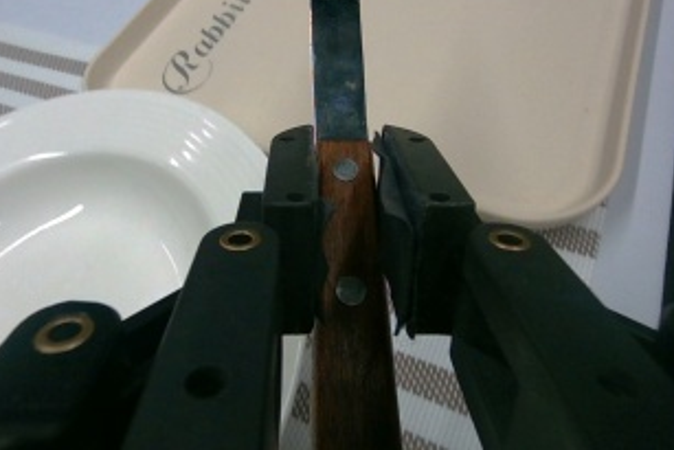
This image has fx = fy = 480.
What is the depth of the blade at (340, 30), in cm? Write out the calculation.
Physical size ≈ 1.2 cm
Opposite edges: (313, 32), (359, 30)
Size in the image = sqrt((359 - 313)^2 + (32 - 30)^2) = 46 px
Depth = focal length * physical size / size in the image = 480 * 1.2 / 46 = 12.5 cm
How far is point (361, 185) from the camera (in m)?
0.101
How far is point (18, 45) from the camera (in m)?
0.321
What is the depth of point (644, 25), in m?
0.216
